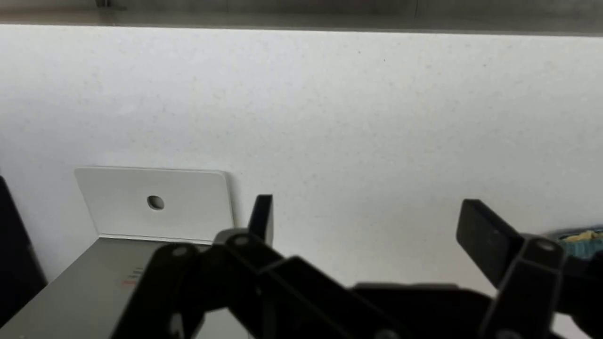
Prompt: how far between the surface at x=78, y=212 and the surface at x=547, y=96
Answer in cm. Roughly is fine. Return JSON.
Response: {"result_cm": 55}

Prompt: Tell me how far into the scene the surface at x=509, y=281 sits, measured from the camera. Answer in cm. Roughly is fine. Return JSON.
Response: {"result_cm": 9}

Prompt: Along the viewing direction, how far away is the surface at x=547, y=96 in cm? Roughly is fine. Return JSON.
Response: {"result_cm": 31}

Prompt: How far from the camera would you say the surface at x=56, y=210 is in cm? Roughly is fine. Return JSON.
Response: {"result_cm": 46}

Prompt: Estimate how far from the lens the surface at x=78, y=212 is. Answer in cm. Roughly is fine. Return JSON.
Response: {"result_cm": 45}

